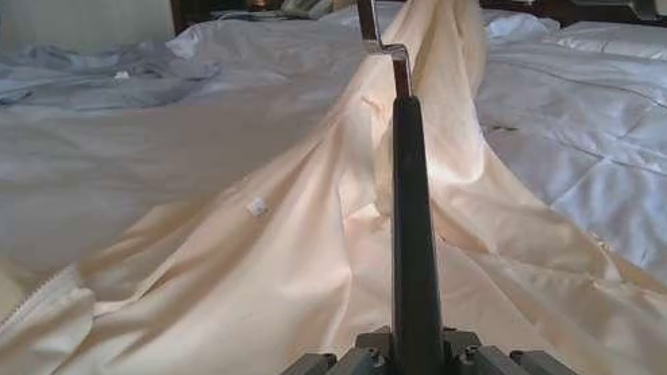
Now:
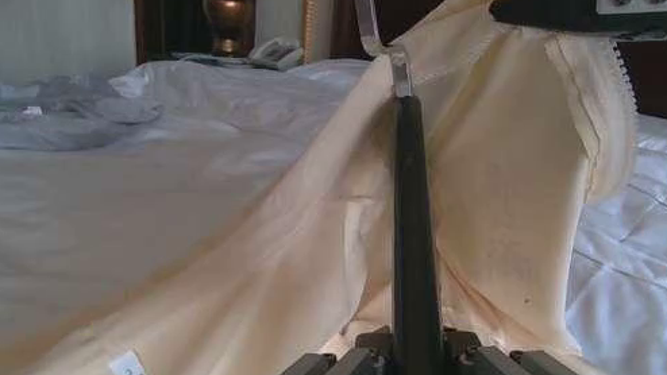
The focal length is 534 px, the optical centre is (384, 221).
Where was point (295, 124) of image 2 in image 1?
[335, 67]
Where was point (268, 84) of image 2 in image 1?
[306, 33]
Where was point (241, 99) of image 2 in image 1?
[285, 49]
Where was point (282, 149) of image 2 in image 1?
[328, 88]
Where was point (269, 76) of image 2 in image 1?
[305, 25]
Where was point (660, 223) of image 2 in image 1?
[656, 120]
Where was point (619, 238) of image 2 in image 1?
[617, 135]
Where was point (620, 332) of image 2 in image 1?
[609, 204]
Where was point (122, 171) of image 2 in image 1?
[202, 118]
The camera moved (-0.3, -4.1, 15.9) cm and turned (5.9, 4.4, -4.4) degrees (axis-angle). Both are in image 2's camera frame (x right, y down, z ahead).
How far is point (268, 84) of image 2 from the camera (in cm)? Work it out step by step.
Same point in image 1: (306, 33)
Lens distortion: small
Without the rotation = (306, 33) rotated by (-5.9, -4.4, 4.4) degrees = (279, 84)
Shift in x = 279 − 268 = 11 px
Pixels from centre = 279 − 384 = -105 px
Depth = (focal length × move right − pixels from centre × move ahead) / shift = (534 × (-0.3) − (-105) × 15.9) / 11 = (-160.2 − (-1669.5)) / 11 = 1509.3 / 11 = 137.2 cm
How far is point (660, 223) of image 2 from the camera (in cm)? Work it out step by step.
Same point in image 1: (656, 120)
Lens distortion: small
Without the rotation = (656, 120) rotated by (-5.9, -4.4, 4.4) degrees = (608, 197)
Shift in x = 608 − 660 = -52 px
Pixels from centre = 608 − 384 = 224 px
Depth = (focal length × move right − pixels from centre × move ahead) / shift = (534 × (-0.3) − 224 × 15.9) / (-52) = (-160.2 − 3561.6) / (-52) = -3721.8 / (-52) = 71.6 cm
